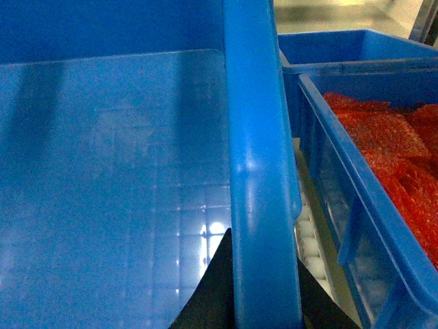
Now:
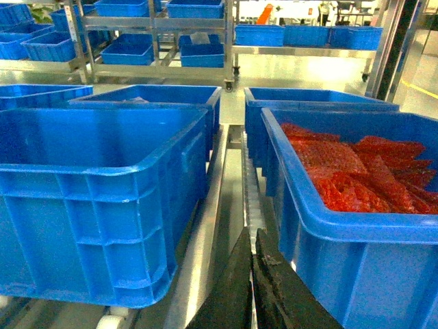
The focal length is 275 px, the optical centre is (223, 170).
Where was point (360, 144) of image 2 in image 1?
[417, 115]
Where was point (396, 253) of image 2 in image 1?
out of view
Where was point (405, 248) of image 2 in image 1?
out of view
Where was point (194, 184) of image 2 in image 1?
hidden
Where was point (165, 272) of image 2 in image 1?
hidden
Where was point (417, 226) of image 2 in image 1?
out of view
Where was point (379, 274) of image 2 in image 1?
out of view
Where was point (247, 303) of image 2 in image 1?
on the gripper
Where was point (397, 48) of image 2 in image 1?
out of view
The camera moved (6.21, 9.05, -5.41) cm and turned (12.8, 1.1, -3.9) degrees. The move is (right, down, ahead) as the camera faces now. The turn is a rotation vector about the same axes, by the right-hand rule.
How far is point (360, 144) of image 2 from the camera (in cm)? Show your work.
Same point in image 1: (417, 115)
Lens distortion: small
Without the rotation = (417, 115) rotated by (-12.8, -1.1, 3.9) degrees = (408, 190)
Parallax in x = 408 − 360 = 48 px
Pixels from centre = 408 − 223 = 185 px
Depth = (focal length × move right − pixels from centre × move ahead) / parallax = (275 × 6.21 − 185 × (-5.41)) / 48 = (1707.75 − (-1000.85)) / 48 = 2708.6 / 48 = 56.4 cm
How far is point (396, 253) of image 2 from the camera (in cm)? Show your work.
Same point in image 1: out of view, so can't triangulate
Depth by eye ≈ 20.2 cm
